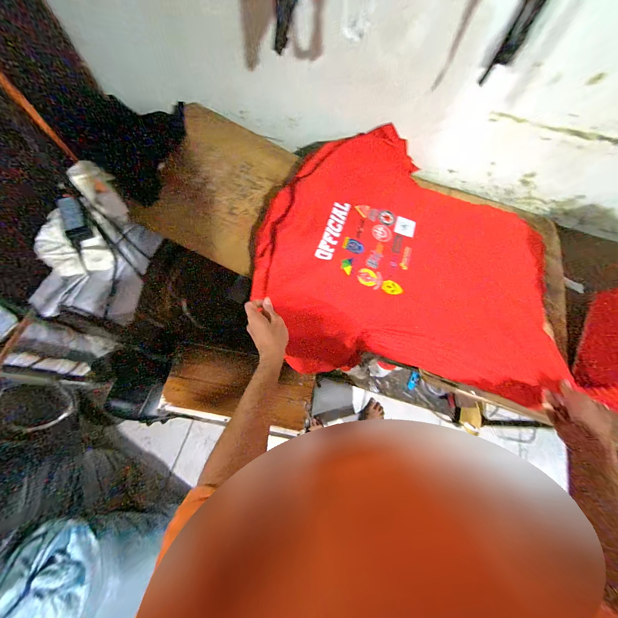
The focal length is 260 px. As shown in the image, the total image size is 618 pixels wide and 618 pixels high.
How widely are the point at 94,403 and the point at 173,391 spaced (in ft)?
2.008

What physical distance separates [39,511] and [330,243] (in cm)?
121.4

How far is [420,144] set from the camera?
769 millimetres

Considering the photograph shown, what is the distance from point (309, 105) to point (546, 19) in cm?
54.9

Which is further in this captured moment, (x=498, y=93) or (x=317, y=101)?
(x=317, y=101)

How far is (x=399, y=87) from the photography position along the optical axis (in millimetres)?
666

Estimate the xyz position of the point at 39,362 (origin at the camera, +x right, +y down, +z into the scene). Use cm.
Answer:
(-114.1, 22.4, 110.0)

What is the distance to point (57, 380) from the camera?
1.010 m

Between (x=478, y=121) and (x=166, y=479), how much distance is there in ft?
5.988

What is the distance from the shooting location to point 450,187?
2.855ft

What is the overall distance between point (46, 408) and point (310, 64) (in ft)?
4.614

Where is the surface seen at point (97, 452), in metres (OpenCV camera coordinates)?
(-0.867, 0.587, 1.064)

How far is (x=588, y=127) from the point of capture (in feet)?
2.087

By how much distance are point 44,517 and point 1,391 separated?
418mm

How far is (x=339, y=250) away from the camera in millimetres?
662

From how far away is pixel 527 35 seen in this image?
0.529 meters

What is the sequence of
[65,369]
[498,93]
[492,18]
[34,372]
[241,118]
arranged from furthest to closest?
[65,369] > [34,372] > [241,118] > [498,93] > [492,18]

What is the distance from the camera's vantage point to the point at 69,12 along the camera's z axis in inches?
24.65

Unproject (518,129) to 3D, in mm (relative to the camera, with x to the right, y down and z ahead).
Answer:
(534, -458, 664)

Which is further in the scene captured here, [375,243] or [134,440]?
[134,440]

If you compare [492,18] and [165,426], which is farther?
[165,426]

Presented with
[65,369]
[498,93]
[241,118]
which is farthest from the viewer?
[65,369]

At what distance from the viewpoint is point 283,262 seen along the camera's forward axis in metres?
0.616
